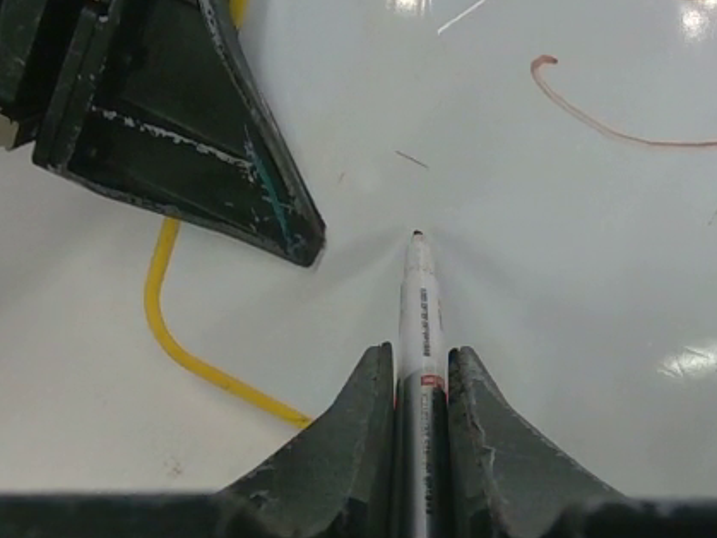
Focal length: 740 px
[INFO] the point at (683, 122) depth (from camera): 7.9in
[INFO] the point at (654, 240) depth estimate: 8.3in
[INFO] the point at (257, 348) range from camera: 10.6in
